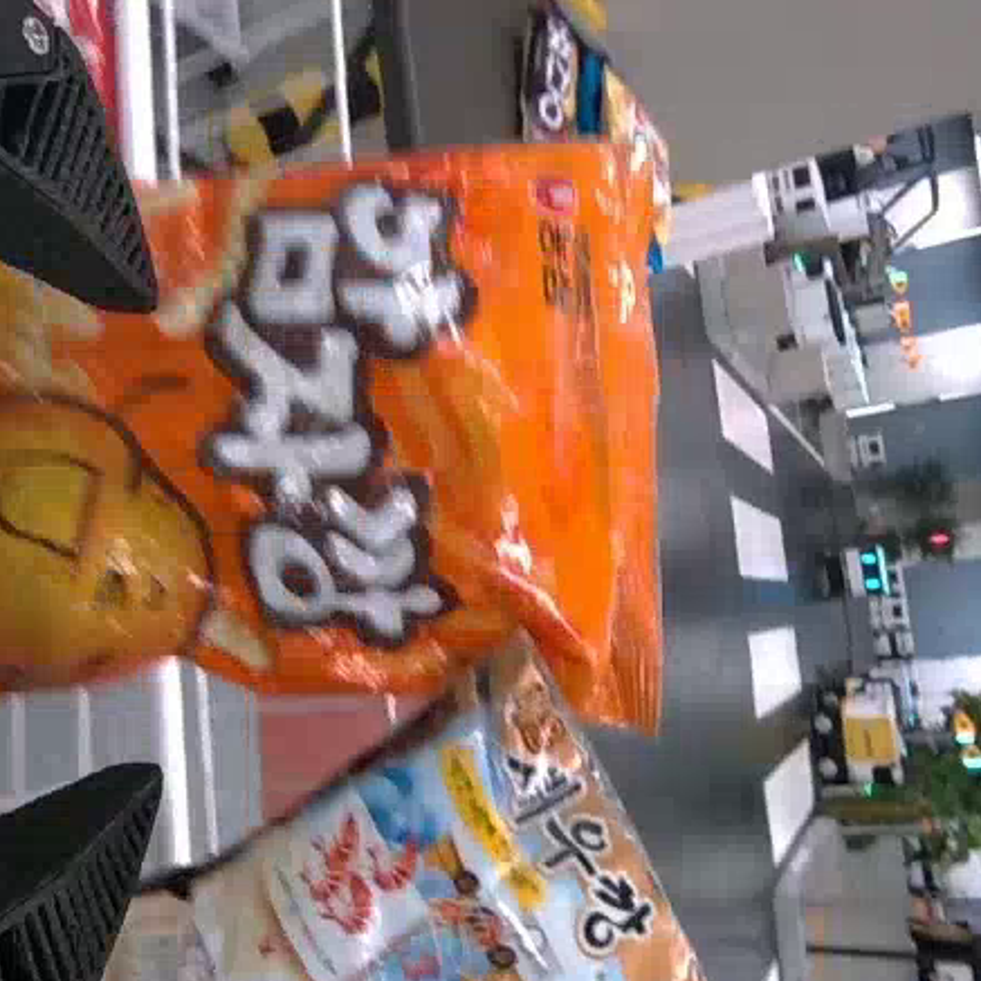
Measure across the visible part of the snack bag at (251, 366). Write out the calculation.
Real size ≈ 14.0 cm
Edge pixels: (246, 173), (261, 687)
Apparent size = √((261 − 246)² + (687 − 173)²) = 514 px
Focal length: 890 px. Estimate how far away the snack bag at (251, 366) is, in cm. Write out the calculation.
Depth = focal length × real size / apparent size = 890 × 14.0 / 514 = 24.2 cm
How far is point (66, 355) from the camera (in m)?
0.223
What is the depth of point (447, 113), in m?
1.023
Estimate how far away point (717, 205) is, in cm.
222.4
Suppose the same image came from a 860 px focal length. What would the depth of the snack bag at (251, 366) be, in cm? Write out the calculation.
Depth = focal length × real size / apparent size = 860 × 14.0 / 514 = 23.4 cm
